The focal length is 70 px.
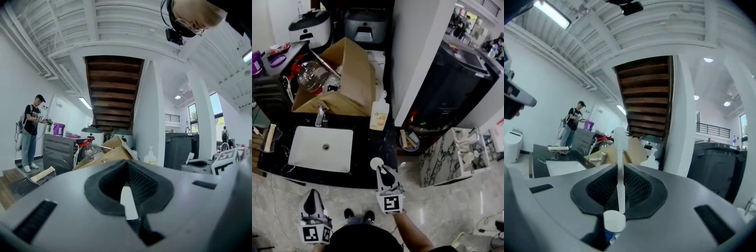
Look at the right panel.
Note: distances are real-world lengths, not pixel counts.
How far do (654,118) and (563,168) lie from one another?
2144 millimetres

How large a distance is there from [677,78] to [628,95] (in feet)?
3.99

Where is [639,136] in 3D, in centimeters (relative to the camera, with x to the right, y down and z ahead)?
(34.7, 38.0, 265.9)

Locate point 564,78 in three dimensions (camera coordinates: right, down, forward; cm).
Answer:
(-187.1, -141.9, 145.7)

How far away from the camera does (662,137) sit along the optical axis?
2.31m

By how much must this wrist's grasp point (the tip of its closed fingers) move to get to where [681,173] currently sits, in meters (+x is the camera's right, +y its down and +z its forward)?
(0.447, 0.329, 0.383)

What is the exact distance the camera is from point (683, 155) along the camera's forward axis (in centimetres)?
52.9

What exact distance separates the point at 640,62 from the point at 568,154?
2.06 meters

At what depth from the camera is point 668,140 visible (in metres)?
2.05

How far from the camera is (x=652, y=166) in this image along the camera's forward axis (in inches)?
13.91

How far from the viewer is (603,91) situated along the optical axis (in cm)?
233.0

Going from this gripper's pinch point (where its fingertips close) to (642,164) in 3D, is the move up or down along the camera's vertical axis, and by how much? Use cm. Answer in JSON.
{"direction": "down", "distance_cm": 15.3}

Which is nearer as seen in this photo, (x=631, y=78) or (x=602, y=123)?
(x=631, y=78)

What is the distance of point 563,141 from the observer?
146.4cm

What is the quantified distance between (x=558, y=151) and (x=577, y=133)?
1.986 ft

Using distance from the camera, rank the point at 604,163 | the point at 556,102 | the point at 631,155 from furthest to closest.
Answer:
the point at 556,102 > the point at 604,163 > the point at 631,155

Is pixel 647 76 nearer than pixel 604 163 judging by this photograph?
No

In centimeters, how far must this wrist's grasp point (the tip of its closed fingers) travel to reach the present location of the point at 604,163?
55.7

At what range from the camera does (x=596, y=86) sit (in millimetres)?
2044

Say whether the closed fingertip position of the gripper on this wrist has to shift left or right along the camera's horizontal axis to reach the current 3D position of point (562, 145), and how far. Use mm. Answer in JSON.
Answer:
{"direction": "left", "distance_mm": 1748}

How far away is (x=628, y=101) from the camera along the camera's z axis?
204.2 centimetres

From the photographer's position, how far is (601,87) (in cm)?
210.8

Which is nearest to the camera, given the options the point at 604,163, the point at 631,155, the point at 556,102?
the point at 631,155

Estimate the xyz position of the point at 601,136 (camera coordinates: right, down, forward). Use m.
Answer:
(-0.390, 0.155, 0.972)

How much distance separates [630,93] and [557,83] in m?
2.10

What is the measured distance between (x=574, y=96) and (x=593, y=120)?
3.719ft

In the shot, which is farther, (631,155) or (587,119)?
(587,119)
